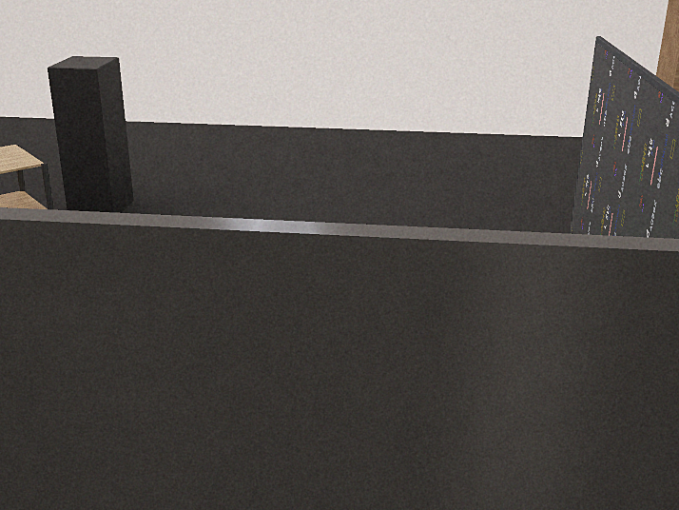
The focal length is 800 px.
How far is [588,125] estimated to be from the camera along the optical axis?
1306mm

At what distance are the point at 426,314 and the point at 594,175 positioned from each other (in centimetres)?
83.4

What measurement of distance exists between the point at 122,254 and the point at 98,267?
20 millimetres

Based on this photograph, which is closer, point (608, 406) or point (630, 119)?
point (608, 406)

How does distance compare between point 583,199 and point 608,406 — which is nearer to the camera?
point 608,406

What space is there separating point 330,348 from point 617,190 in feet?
2.397

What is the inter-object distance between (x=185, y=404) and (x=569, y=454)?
0.872ft

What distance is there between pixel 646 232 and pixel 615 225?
13.6cm

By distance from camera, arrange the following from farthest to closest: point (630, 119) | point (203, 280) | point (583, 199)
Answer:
point (583, 199), point (630, 119), point (203, 280)

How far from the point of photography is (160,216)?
52.1 cm

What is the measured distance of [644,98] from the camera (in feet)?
3.334

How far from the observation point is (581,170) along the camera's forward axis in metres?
1.342

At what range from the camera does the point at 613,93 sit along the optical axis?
1159mm

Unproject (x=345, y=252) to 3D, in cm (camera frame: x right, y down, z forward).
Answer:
(0.4, -0.1, 49.9)

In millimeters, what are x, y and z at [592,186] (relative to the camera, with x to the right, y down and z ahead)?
(401, -109, 1262)

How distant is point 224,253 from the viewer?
508 mm

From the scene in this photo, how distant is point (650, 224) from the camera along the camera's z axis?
97.4cm

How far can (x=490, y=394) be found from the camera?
531mm

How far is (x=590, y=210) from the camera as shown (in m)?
1.275

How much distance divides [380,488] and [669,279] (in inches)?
9.66

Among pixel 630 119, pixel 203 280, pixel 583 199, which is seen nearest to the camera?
pixel 203 280

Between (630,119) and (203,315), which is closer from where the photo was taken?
(203,315)

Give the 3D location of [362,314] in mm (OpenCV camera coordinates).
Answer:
(15, 38, 516)
